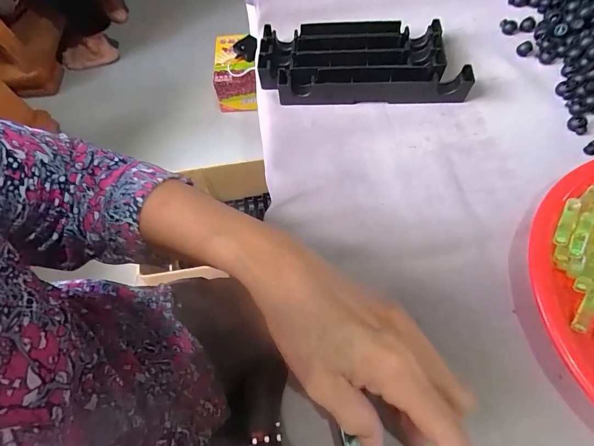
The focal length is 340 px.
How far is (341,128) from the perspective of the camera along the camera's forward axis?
1.155 feet

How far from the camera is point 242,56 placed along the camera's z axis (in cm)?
100.4

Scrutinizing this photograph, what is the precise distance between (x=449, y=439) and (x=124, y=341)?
0.229 meters

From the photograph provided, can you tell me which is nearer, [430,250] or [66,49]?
[430,250]

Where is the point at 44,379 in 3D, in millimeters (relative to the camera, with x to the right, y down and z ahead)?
(-134, 83, 180)

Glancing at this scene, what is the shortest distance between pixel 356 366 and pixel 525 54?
0.413m

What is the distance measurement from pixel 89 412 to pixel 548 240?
13.86 inches

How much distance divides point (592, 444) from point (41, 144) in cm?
43.8

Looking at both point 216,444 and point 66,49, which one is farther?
point 66,49

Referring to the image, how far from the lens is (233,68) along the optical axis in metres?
1.005

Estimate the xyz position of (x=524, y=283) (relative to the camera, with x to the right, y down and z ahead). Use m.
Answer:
(0.182, 0.048, 0.271)

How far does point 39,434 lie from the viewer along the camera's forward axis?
0.165 meters

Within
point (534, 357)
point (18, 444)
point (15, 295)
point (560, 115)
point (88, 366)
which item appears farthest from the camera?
point (560, 115)

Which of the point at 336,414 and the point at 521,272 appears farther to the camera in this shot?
the point at 521,272

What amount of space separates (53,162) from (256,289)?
18.4cm

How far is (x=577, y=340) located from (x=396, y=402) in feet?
0.595

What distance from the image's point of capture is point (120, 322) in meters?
0.279

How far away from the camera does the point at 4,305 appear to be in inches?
7.31

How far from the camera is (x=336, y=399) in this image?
184 mm

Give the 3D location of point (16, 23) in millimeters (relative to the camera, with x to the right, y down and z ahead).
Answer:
(-988, -701, 1197)

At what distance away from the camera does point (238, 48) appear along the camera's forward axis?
100.7cm

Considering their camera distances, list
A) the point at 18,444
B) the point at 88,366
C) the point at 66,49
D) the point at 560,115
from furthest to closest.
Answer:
the point at 66,49
the point at 560,115
the point at 88,366
the point at 18,444

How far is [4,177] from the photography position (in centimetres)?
21.4
